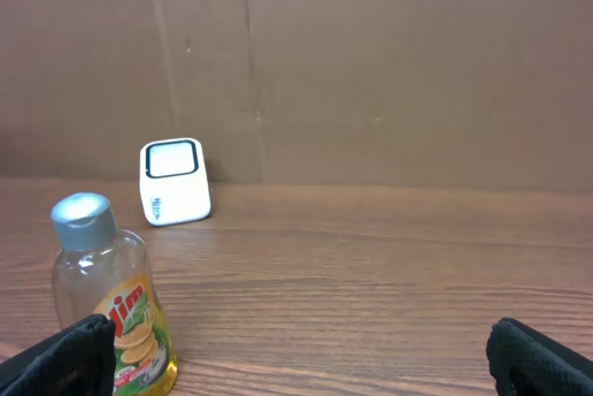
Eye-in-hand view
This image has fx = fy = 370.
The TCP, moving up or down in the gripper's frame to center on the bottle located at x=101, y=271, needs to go 0.06 meters down.
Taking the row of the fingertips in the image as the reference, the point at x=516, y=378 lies below it.
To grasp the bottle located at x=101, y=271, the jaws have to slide left.
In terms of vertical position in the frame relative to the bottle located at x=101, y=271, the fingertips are further down.
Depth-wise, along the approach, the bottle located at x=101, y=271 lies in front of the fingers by 0.11 meters.
